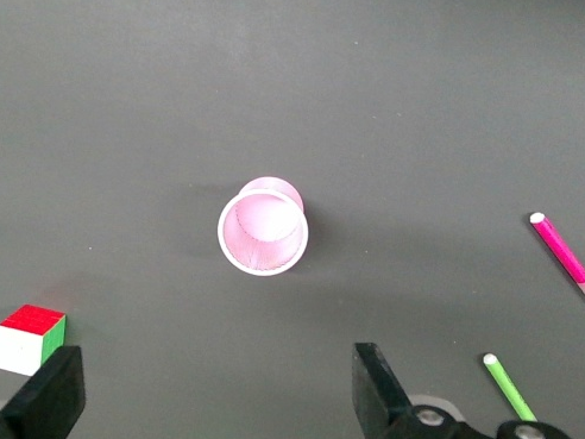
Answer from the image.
1. Which way is the pink cup seen at [262, 224] from the gripper, left or right?
right
2. Suppose you drive the end effector forward by 90 cm. Would you still come up short of the pink cup seen at [262, 224]?
Nope
